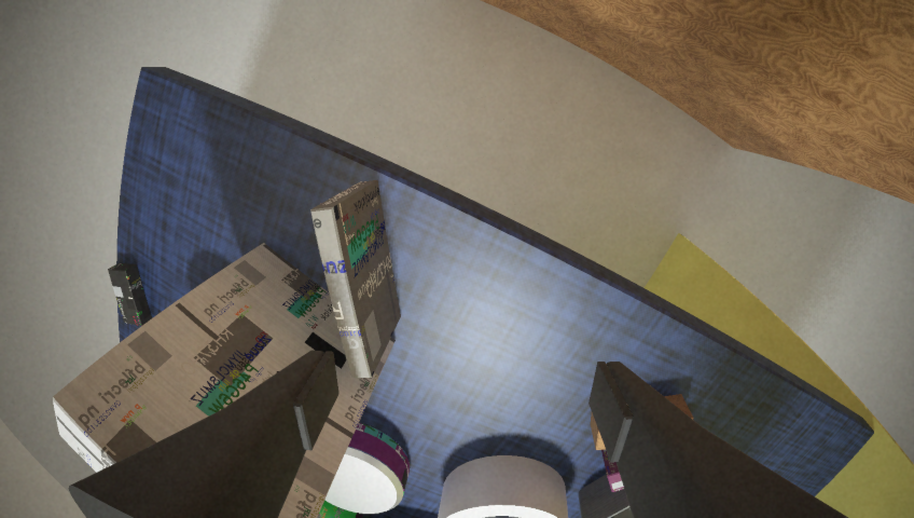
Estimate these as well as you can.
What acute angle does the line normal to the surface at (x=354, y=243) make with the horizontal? 0°.
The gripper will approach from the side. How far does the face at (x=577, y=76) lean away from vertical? 90°.
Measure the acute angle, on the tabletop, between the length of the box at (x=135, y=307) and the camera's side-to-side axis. 89°.
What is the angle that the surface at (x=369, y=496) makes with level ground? 0°.
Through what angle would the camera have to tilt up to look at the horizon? 68°.
